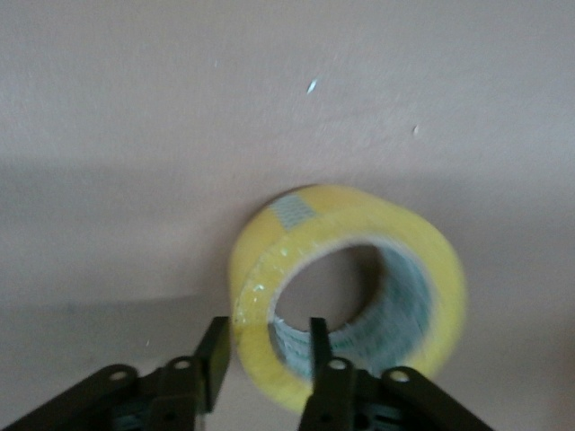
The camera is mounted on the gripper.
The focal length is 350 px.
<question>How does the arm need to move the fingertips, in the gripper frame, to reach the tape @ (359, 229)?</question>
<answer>Approximately 3.8 cm right, 6.0 cm up and 1.8 cm back.</answer>
